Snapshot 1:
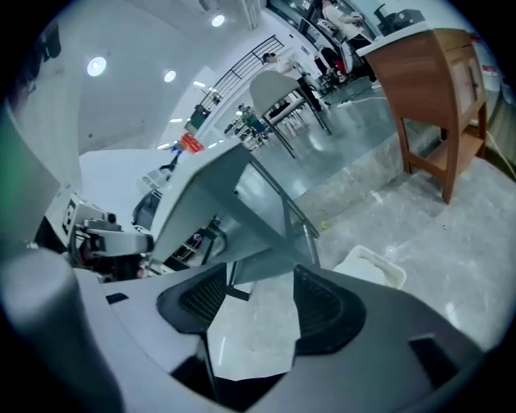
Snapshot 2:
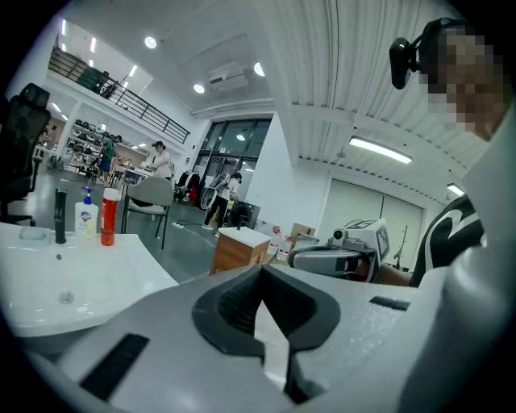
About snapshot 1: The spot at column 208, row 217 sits 26 centimeters from the camera.
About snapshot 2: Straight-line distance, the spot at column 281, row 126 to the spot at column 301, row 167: 179 centimeters.
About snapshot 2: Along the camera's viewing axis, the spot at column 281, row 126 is 395 centimeters out.
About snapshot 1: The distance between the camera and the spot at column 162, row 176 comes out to 279 centimeters.
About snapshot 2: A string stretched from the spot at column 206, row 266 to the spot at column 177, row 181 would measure 561 centimeters.
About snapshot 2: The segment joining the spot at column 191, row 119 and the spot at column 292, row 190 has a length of 679 centimeters.
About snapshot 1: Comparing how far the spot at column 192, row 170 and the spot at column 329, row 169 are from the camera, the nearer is the spot at column 192, row 170.
